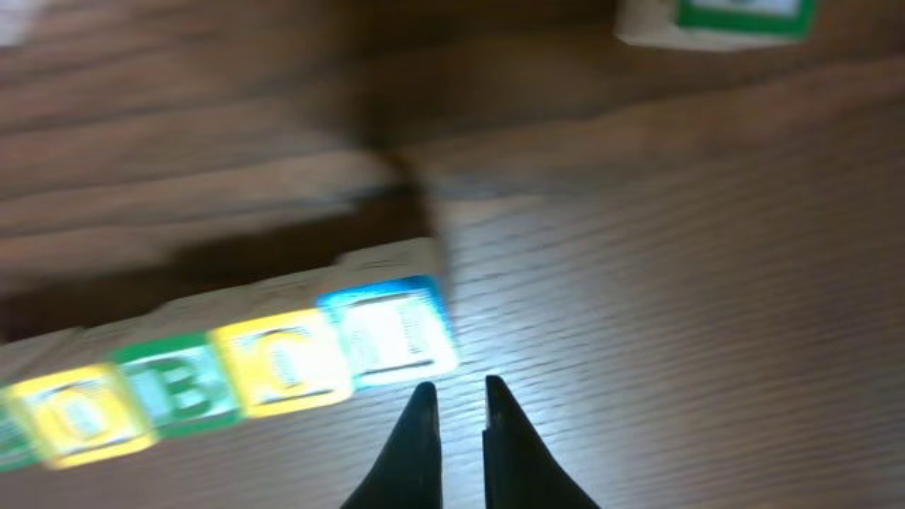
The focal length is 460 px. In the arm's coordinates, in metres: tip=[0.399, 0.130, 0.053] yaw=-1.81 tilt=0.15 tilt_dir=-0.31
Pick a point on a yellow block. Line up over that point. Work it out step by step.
Yellow block: at (89, 424)
Spot straight below the gripper: (446, 349)
Error right in the image ≈ -0.102 m
Error up in the image ≈ -0.025 m
Image right, in the arm's axes = (cos(yaw), sin(yaw)) = (cos(-1.81), sin(-1.81)) = (-0.237, -0.972)
Image up, in the arm's axes = (-sin(yaw), cos(yaw)) = (0.972, -0.237)
Move = error right × image right + error up × image up = -0.102 × (-0.237, -0.972) + (-0.025) × (0.972, -0.237) = (0.000, 0.105) m
Target = tip + move = (0.399, 0.130) + (0.000, 0.105) = (0.399, 0.235) m
Length of the move = √(0.000² + 0.105²) = 0.105 m
Lined up to begin with (within 0.02 m)? 0.105 ≥ 0.02, so no
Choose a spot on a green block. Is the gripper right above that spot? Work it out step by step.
Green block: at (171, 368)
Spot straight below the gripper: (446, 349)
Error right in the image ≈ -0.075 m
Error up in the image ≈ -0.006 m
Image right, in the arm's axes = (cos(yaw), sin(yaw)) = (cos(-1.81), sin(-1.81)) = (-0.237, -0.972)
Image up, in the arm's axes = (-sin(yaw), cos(yaw)) = (0.972, -0.237)
Move = error right × image right + error up × image up = -0.075 × (-0.237, -0.972) + (-0.006) × (0.972, -0.237) = (0.012, 0.074) m
Target = tip + move = (0.399, 0.130) + (0.012, 0.074) = (0.411, 0.204) m
Length of the move = √(0.012² + 0.074²) = 0.075 m
Lined up (within 0.02 m)? 0.075 ≥ 0.02, so no
